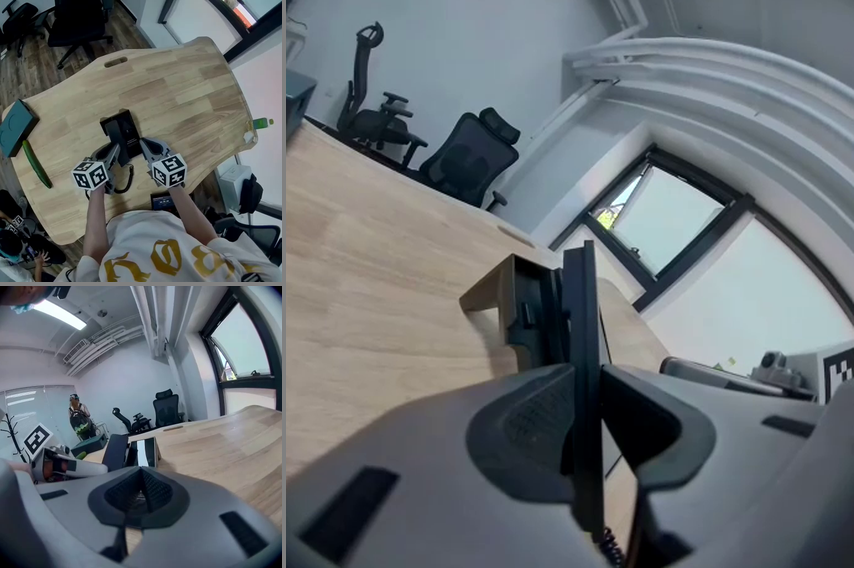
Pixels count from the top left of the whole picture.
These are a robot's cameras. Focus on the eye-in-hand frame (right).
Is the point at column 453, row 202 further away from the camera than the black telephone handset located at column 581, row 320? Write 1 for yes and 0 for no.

1

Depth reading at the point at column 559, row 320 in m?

0.138

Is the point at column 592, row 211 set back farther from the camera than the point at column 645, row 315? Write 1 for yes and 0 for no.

1

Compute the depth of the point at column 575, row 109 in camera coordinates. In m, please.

1.266

